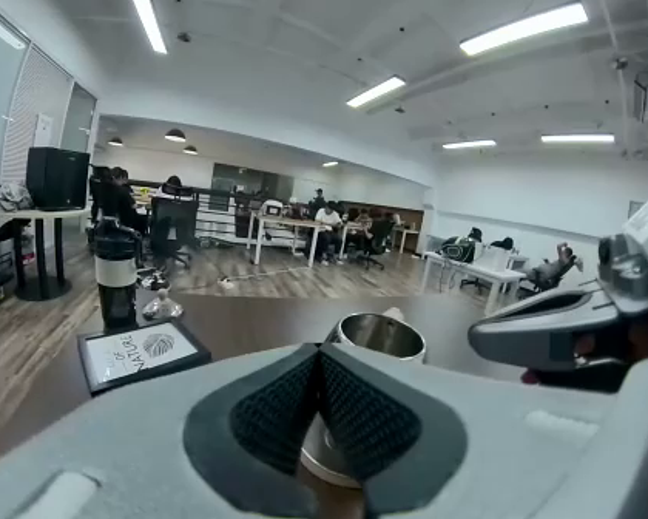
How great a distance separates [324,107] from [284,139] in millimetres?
1154

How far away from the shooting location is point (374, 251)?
4280 mm

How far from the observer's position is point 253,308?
24.33 inches

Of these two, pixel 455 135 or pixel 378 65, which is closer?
pixel 378 65

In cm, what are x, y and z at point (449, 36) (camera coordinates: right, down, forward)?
(171.8, -290.5, 205.5)

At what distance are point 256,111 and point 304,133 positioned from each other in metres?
1.051

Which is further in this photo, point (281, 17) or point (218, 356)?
point (281, 17)

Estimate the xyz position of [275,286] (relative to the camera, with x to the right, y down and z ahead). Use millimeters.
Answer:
(-585, 332, 2792)

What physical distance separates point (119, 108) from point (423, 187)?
7.716 meters

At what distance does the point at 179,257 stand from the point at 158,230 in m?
0.731

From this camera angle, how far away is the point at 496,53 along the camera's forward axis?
76.36 inches

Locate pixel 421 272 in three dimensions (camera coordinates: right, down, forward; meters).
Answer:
(2.108, 0.311, 4.850)

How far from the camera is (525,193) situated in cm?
418.3

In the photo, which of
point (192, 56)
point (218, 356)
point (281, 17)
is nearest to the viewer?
point (218, 356)

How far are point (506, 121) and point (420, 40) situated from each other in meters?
2.575

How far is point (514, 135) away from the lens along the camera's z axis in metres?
3.709

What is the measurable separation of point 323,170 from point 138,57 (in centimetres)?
484.0

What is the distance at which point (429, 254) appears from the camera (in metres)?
2.365

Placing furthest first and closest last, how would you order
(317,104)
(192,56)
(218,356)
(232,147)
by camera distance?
(232,147), (317,104), (192,56), (218,356)

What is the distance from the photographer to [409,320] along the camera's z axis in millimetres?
695

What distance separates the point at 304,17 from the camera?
2.262 m

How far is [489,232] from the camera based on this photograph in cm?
499.6
